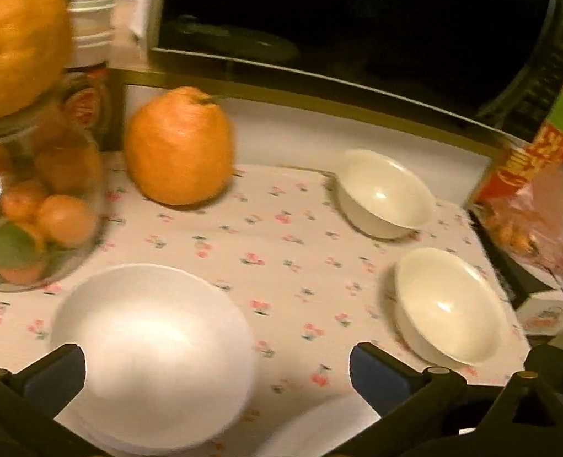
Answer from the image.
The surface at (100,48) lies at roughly 11 in from the camera.
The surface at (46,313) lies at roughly 9 in from the camera.
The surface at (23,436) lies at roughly 2 in from the camera.
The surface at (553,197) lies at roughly 23 in from the camera.
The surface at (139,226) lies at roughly 12 in from the camera.
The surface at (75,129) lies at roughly 10 in from the camera.
